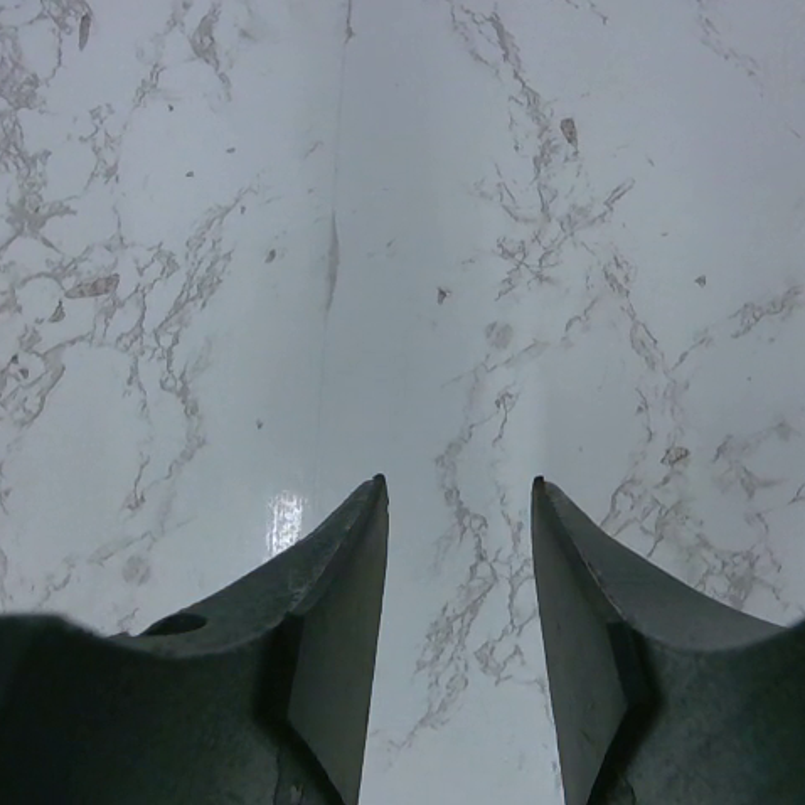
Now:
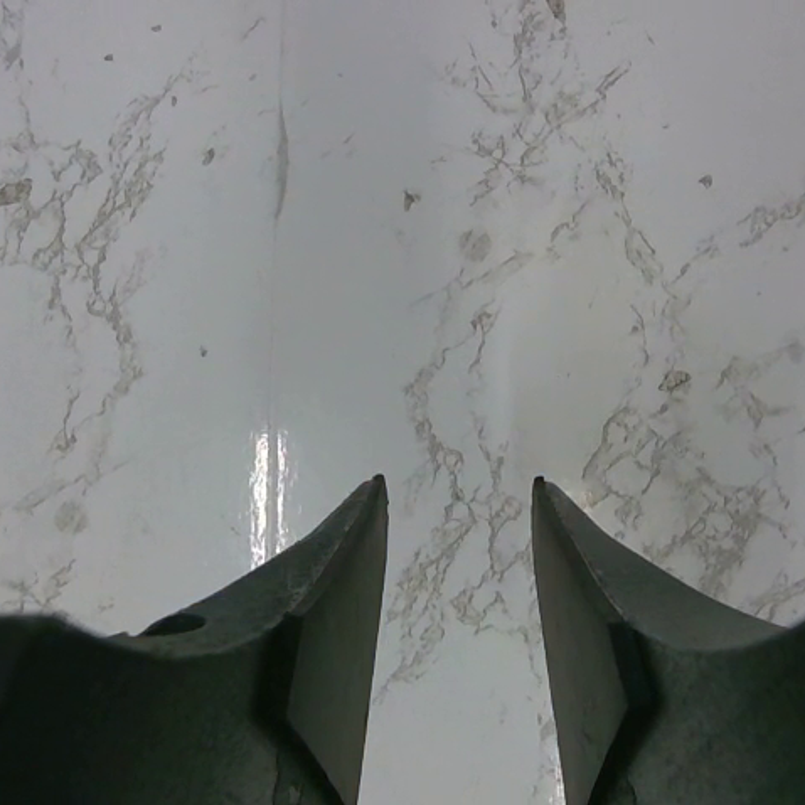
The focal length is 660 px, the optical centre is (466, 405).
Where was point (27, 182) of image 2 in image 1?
[115, 277]
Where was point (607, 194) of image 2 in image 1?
[614, 291]
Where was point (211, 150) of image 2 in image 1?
[272, 251]
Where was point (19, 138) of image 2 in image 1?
[111, 240]
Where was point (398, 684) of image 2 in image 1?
[425, 730]
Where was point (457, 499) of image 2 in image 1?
[481, 559]
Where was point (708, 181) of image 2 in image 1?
[702, 280]
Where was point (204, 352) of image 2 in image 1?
[260, 425]
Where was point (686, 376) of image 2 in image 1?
[685, 451]
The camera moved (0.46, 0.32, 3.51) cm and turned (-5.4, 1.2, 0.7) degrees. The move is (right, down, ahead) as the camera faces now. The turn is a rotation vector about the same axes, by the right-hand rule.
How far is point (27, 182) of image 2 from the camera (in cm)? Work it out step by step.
Same point in image 1: (115, 277)
Lens distortion: small
With the camera's turn undone = (115, 277) rotated by (5.4, -1.2, -0.7) degrees = (87, 214)
Parallax in x = 87 − 27 = 60 px
Pixels from centre = 87 − 466 = -379 px
Depth = (focal length × move right − pixels from centre × move ahead) ÷ parallax = (660 × 0.46 − (-379) × 3.51) ÷ 60 = (303.6 − (-1330.29)) ÷ 60 = 1633.89 ÷ 60 = 27.2 cm
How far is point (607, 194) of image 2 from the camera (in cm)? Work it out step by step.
Same point in image 1: (614, 291)
Lens distortion: small
With the camera's turn undone = (614, 291) rotated by (5.4, -1.2, -0.7) degrees = (601, 225)
Parallax in y = 225 − 194 = 31 px
Pixels from centre = 225 − 405 = -180 px
Depth = (focal length × move down − pixels from centre × move ahead) ÷ parallax = (660 × 0.32 − (-180) × 3.51) ÷ 31 = (211.2 − (-631.8)) ÷ 31 = 843 ÷ 31 = 27.2 cm
